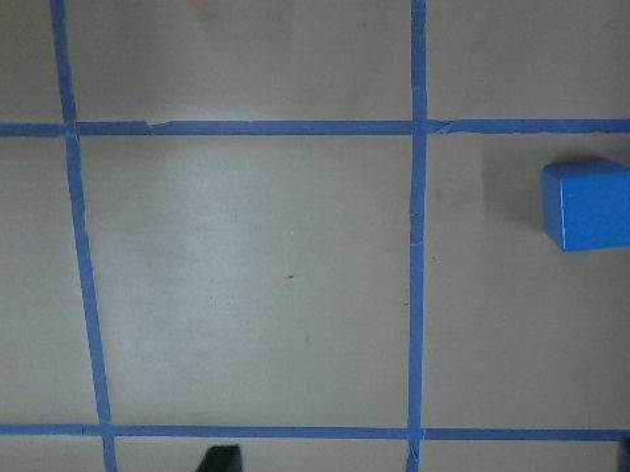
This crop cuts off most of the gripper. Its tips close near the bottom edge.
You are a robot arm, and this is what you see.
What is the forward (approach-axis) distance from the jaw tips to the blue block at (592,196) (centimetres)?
23.4 cm.

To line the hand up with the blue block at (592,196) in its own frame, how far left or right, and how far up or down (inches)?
4.7 in right, 2.3 in up.

